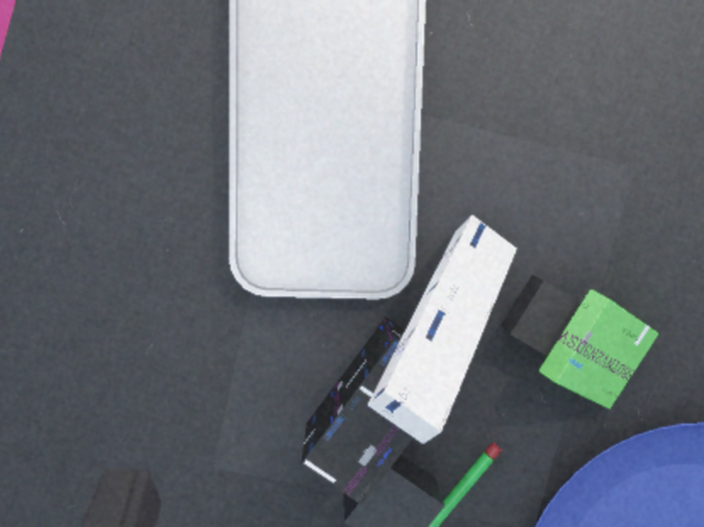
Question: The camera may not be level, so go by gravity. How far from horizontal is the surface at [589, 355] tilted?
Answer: 35°.

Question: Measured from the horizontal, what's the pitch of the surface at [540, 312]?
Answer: 0°.

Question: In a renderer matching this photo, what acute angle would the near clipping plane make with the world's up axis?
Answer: 84°.

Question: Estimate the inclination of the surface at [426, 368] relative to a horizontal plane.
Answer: 46°.

